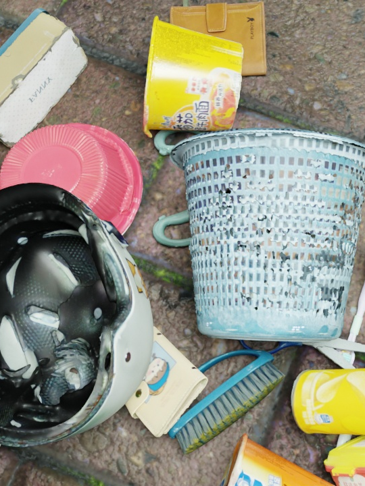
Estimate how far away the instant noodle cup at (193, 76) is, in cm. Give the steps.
Opposite edges: (155, 16), (155, 130)
True span across the line of sight ≈ 14.0 cm
Span in the image = 130 − 16 = 114 px
Focal length ≈ 620 px
Depth = focal length × true span / span in the image = 620 × 14.0 / 114 = 76.1 cm
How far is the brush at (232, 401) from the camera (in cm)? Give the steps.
Opposite edges: (169, 436), (268, 351)
True span across the line of sight ≈ 14.5 cm
Span in the image = √((268 − 169)² + (436 − 351)²) = 130 px
Depth = focal length × true span / span in the image = 620 × 14.5 / 130 = 69.2 cm
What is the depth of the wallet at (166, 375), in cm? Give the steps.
Opposite edges: (182, 353), (130, 415)
True span across the line of sight ≈ 9.1 cm
Span in the image = √((182 − 130)² + (415 − 353)²) = 81 px
Depth = focal length × true span / span in the image = 620 × 9.1 / 81 = 69.7 cm
